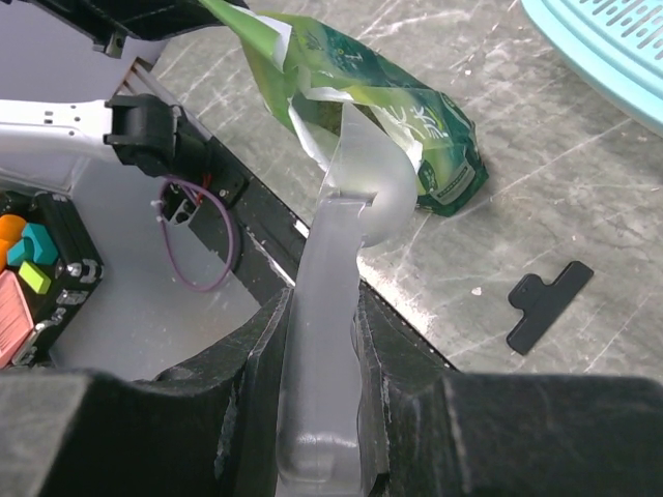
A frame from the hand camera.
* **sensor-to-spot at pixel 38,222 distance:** 0.692 meters
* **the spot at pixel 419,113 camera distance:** 0.297 meters
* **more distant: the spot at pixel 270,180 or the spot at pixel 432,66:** The spot at pixel 270,180
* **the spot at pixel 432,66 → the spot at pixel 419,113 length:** 0.217 meters
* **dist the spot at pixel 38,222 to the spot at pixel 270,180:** 0.446 meters
